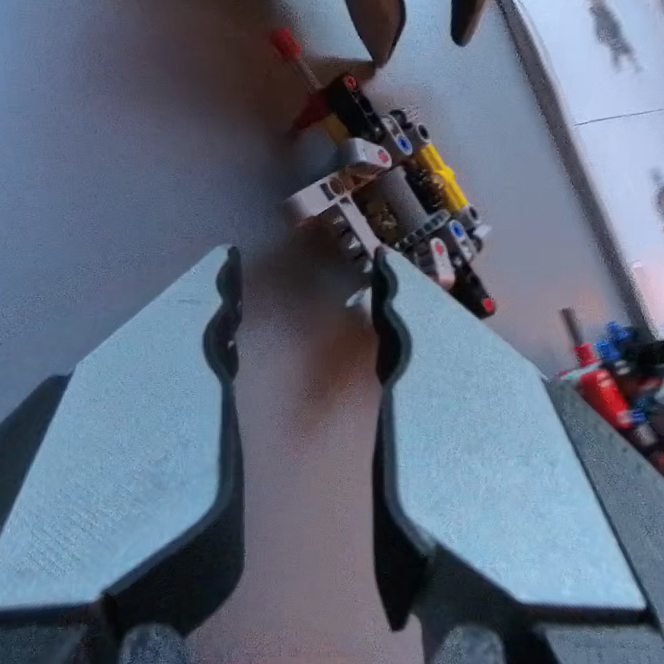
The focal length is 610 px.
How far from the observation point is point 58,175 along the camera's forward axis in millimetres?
149

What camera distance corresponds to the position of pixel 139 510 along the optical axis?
0.240 feet

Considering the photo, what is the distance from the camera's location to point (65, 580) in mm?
65

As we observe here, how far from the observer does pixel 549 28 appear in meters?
0.310

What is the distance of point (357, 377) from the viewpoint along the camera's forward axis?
0.624 feet

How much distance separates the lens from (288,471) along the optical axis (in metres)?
0.168

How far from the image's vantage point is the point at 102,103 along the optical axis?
0.161 meters
